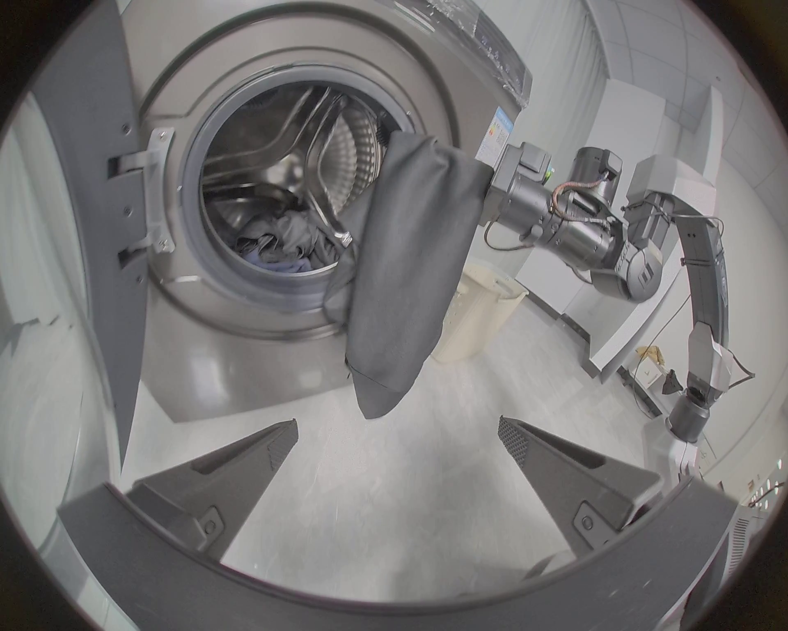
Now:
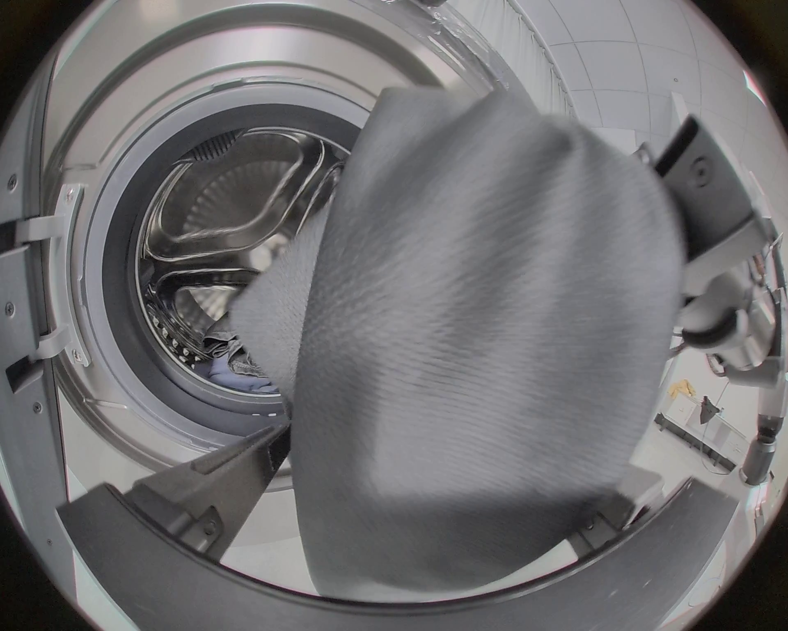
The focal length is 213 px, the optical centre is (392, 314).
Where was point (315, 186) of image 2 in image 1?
[324, 110]
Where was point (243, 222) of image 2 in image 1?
[261, 145]
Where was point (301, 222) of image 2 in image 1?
[311, 143]
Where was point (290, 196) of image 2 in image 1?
[302, 121]
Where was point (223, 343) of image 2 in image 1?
[252, 241]
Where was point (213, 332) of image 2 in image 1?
[245, 232]
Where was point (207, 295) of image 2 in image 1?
[228, 207]
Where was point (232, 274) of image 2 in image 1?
[252, 188]
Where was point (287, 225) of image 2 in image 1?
[299, 146]
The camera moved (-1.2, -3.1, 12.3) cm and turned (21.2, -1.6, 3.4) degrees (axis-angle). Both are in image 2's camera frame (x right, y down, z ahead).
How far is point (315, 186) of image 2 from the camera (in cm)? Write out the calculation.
Same point in image 1: (324, 110)
Lens distortion: too large to triangulate
Depth by eye: about 37.1 cm
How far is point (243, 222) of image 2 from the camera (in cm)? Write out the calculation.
Same point in image 1: (261, 145)
Lens distortion: too large to triangulate
Depth by eye: about 31.7 cm
